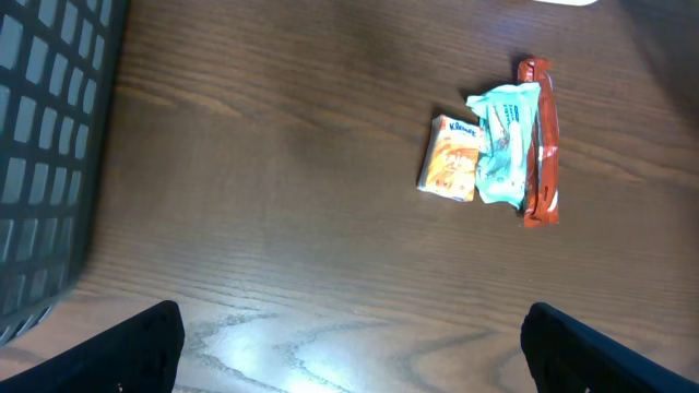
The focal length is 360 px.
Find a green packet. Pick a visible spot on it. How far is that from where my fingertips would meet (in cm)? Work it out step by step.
Where the fingertips would meet: at (348, 322), depth ≈ 9.5 cm
Green packet: at (506, 107), depth ≈ 33.5 cm
Forward = object depth - fingertip depth = 33.5 - 9.5 = 24.0 cm
Right of the fingertips ≈ 14.7 cm
Down from the fingertips ≈ -11.9 cm
Straight-line distance = √(forward² + right² + down²) = √(24.0² + 14.7² + (-11.9)²) = 30.6 cm
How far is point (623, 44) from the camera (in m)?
0.405
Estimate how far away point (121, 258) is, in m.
0.319
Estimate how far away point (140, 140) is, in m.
0.327
